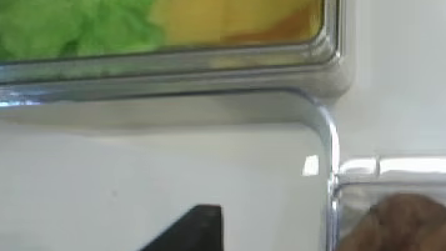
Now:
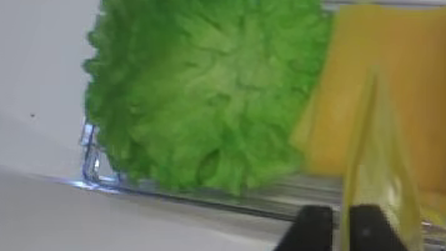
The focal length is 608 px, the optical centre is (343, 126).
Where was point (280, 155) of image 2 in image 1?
[140, 36]
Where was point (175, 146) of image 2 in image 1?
[33, 37]
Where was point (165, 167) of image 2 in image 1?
[23, 57]
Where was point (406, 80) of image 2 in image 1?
out of view
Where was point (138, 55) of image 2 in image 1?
out of view
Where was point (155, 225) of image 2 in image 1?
[24, 140]
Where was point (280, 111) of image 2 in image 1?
out of view
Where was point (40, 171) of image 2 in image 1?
out of view
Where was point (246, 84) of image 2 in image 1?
out of view
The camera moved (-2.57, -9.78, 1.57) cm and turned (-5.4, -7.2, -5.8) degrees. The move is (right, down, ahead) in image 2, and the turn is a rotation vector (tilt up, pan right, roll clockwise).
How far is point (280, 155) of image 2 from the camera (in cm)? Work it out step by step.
Same point in image 1: (140, 36)
Lens distortion: small
With the camera's turn undone = (140, 36) rotated by (5.4, 7.2, 5.8) degrees = (231, -36)
Parallax in y = -36 − 155 = -191 px
Pixels from centre = -36 − 126 = -162 px
Depth = (focal length × move down − pixels from centre × move ahead) ÷ parallax = (608 × (-9.78) − (-162) × 1.57) ÷ (-191) = (-5946.24 − (-254.34)) ÷ (-191) = -5691.9 ÷ (-191) = 29.8 cm
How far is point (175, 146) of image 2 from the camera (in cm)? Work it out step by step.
Same point in image 1: (33, 37)
Lens distortion: small
With the camera's turn undone = (33, 37) rotated by (5.4, 7.2, 5.8) degrees = (132, -43)
Parallax in y = -43 − 146 = -189 px
Pixels from centre = -43 − 126 = -169 px
Depth = (focal length × move down − pixels from centre × move ahead) ÷ parallax = (608 × (-9.78) − (-169) × 1.57) ÷ (-189) = (-5946.24 − (-265.33)) ÷ (-189) = -5680.91 ÷ (-189) = 30.1 cm
